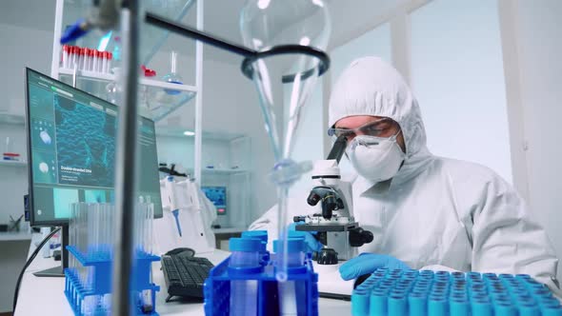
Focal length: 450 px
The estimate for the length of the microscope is 13.7in.
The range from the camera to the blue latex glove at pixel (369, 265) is 34.5in.
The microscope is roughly 6.5in across.
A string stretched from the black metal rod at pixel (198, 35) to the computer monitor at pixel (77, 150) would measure 27.3in.
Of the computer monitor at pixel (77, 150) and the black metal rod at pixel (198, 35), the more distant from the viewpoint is the computer monitor.
